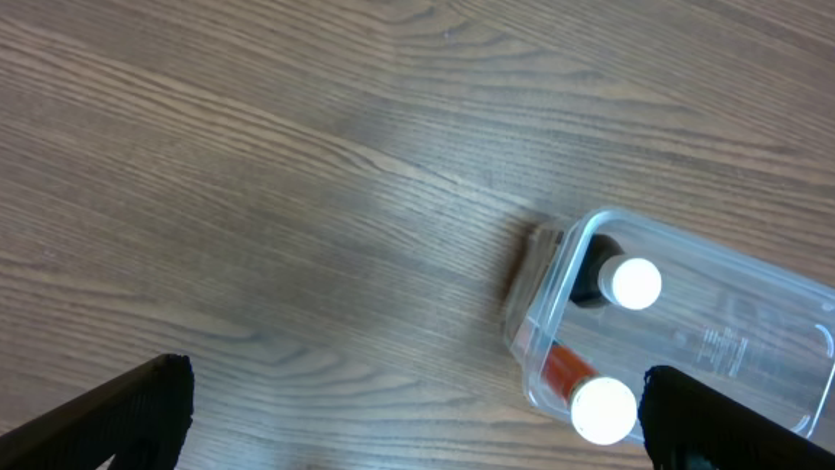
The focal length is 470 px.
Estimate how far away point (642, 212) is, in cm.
39.0
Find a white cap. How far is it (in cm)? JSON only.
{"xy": [605, 408], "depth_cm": 24.2}
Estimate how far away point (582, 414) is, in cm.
24.3
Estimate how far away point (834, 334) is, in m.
0.41
